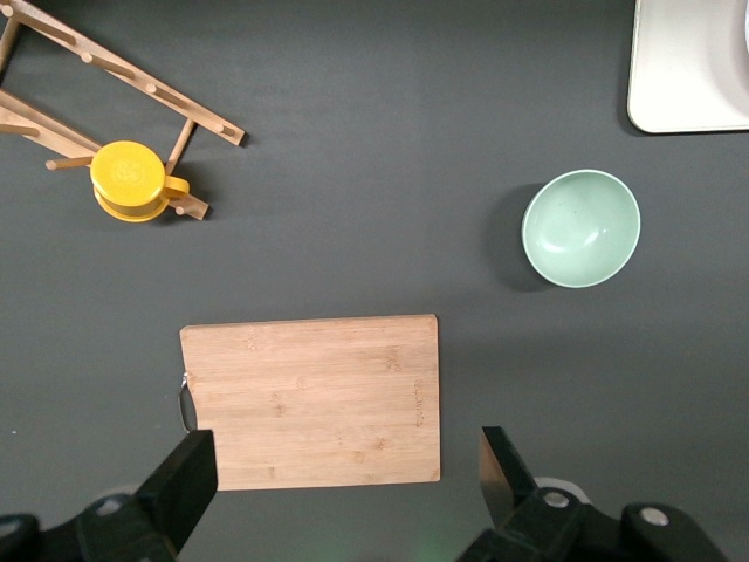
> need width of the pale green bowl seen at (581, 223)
about 5.3 inches
